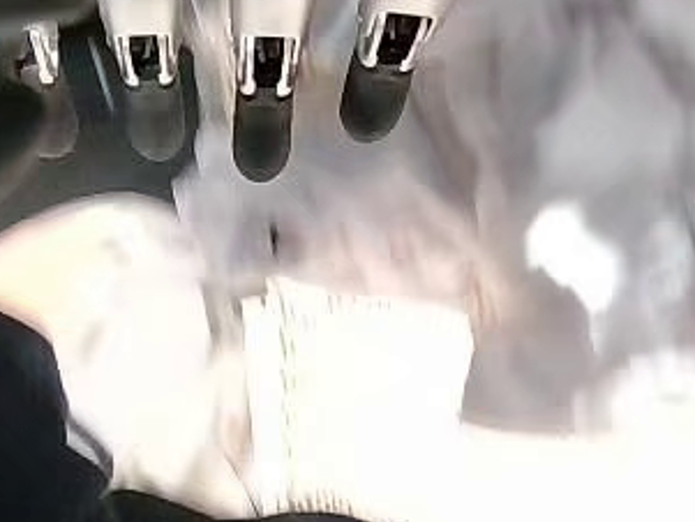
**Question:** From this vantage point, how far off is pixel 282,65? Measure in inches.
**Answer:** 6.4 in.

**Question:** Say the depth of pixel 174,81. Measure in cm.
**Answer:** 16.0 cm.

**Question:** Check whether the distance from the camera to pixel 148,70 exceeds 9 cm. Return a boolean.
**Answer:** True

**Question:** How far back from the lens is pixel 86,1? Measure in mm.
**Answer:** 63 mm.

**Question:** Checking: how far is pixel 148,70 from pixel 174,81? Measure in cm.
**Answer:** 0.8 cm.

